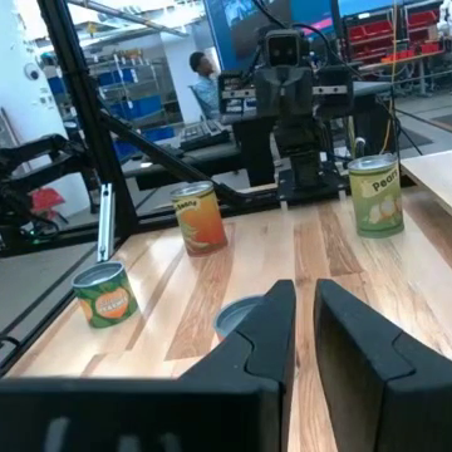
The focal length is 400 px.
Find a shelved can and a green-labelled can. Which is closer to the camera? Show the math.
Shelved can: at (195, 202), depth ≈ 63.9 cm
Green-labelled can: at (374, 170), depth ≈ 55.8 cm
Comparison: 55.8 < 63.9
Answer: green-labelled can
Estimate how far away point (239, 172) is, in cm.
122.6
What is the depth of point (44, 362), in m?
0.47
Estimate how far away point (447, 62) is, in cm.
399.7
